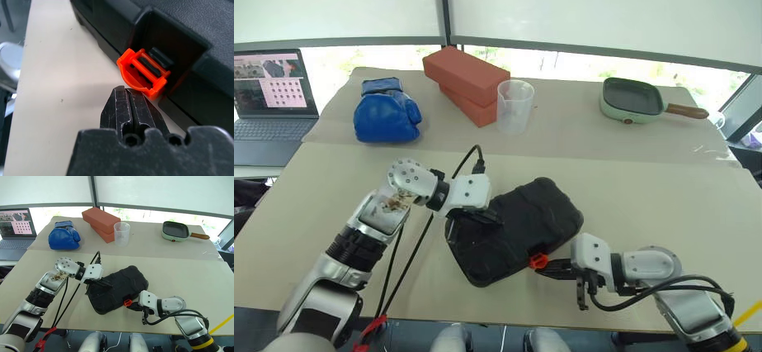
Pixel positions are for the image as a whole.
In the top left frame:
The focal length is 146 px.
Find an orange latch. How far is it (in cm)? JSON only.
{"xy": [144, 73], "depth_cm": 8.4}
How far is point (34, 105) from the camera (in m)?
0.122
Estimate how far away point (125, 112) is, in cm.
6.8
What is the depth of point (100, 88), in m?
0.131
